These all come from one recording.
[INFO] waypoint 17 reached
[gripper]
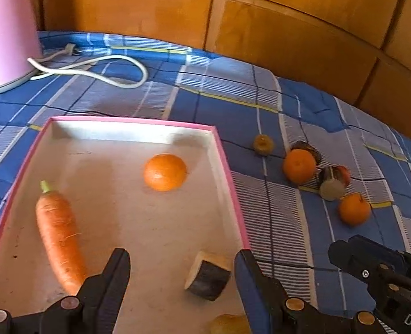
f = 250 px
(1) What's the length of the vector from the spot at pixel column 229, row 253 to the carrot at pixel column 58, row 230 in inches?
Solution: 5.3
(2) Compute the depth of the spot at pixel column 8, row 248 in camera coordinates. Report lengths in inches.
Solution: 5.6
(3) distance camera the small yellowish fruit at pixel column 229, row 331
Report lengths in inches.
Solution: 5.3
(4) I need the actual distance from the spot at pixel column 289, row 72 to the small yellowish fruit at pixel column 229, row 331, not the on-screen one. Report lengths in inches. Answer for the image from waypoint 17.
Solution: 20.0
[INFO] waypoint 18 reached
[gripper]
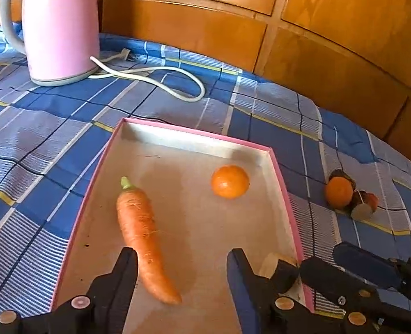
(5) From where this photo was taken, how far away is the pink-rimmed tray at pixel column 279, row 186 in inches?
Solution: 10.4
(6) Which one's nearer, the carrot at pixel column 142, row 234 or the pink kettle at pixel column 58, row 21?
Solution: carrot
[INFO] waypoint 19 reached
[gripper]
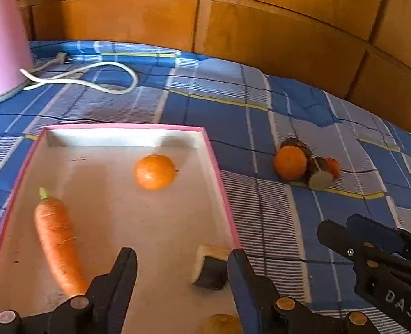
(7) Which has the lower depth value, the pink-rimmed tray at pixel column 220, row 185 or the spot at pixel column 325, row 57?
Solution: pink-rimmed tray at pixel column 220, row 185
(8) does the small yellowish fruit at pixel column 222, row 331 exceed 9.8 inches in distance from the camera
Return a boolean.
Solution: False
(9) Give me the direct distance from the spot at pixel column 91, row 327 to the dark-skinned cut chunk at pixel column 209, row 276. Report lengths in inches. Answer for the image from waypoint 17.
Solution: 4.1
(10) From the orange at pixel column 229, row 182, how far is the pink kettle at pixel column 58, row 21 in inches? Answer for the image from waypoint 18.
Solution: 14.2
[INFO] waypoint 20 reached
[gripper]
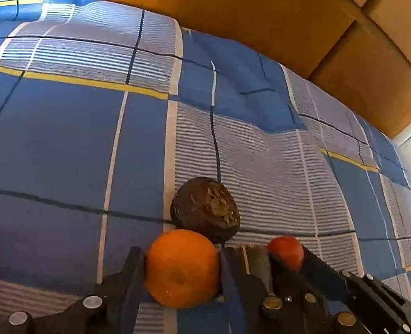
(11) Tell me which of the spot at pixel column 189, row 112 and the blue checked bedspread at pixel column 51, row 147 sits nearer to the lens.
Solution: blue checked bedspread at pixel column 51, row 147
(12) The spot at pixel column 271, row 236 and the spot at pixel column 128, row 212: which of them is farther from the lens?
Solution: spot at pixel column 271, row 236
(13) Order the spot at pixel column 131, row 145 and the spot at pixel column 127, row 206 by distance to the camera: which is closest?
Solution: spot at pixel column 127, row 206
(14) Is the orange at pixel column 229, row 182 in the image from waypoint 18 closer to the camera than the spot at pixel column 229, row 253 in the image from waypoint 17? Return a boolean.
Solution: False
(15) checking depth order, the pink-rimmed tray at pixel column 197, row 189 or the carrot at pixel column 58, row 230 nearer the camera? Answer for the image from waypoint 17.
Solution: carrot
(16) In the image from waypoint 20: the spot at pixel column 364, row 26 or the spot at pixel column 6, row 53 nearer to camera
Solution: spot at pixel column 6, row 53
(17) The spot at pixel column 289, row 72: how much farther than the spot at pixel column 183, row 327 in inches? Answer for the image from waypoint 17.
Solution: 13.9
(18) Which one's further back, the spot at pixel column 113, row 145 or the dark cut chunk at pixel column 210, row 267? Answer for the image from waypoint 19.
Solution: spot at pixel column 113, row 145
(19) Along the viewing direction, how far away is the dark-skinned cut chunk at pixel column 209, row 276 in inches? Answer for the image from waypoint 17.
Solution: 6.0
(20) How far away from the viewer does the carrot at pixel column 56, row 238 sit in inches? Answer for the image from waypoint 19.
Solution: 6.1
